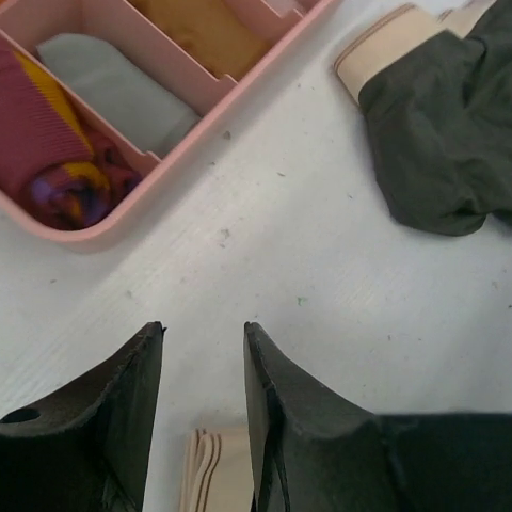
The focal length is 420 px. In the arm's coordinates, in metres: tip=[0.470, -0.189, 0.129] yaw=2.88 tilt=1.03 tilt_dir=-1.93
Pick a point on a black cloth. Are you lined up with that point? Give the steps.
Black cloth: pixel (463, 112)
Spot straight below the gripper: (182, 332)
Offset right in the picture ~ 0.214 m
Offset up in the picture ~ 0.167 m
Picture right, in the arm's axes = (cos(yaw), sin(yaw)) = (cos(2.88), sin(2.88)) = (-0.966, 0.259)
Picture up, in the arm's axes = (-sin(yaw), cos(yaw)) = (-0.259, -0.966)
Move = offset right * picture right + offset up * picture up = 0.214 * (-0.966, 0.259) + 0.167 * (-0.259, -0.966) = (-0.250, -0.106) m
Target = tip + move = (0.470, -0.189) + (-0.250, -0.106) = (0.220, -0.295) m
Length of the move = sqrt((-0.250)**2 + (-0.106)**2) = 0.272 m
Lined up (within 0.02 m)? 0.272 >= 0.02, so no
